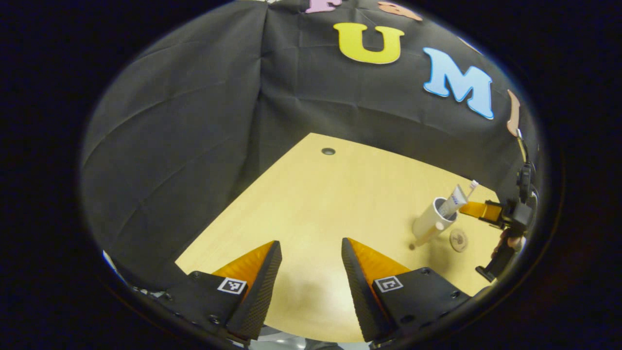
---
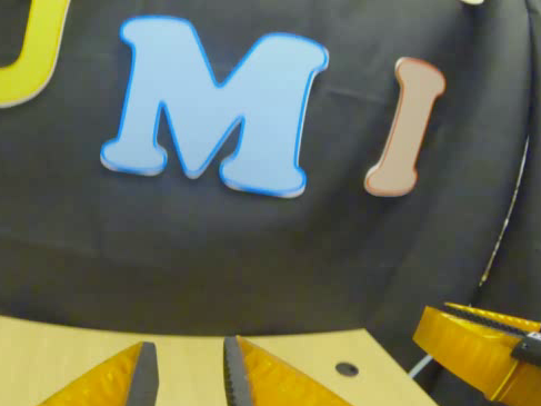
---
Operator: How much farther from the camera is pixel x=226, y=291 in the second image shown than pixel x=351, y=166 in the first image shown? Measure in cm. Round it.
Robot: 19 cm
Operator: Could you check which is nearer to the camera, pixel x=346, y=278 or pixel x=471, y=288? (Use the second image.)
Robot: pixel x=346, y=278
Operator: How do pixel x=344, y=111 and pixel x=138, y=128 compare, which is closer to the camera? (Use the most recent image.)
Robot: pixel x=138, y=128
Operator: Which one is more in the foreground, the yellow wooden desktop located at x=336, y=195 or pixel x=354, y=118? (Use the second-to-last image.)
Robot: the yellow wooden desktop located at x=336, y=195
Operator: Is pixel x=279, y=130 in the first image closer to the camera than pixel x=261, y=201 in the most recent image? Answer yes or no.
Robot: no
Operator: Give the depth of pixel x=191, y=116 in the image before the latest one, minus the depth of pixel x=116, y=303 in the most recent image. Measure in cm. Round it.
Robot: -22 cm
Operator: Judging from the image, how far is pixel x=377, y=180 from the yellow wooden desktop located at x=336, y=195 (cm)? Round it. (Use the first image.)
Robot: ~18 cm
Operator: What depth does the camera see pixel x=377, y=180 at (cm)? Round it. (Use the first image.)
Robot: ~50 cm
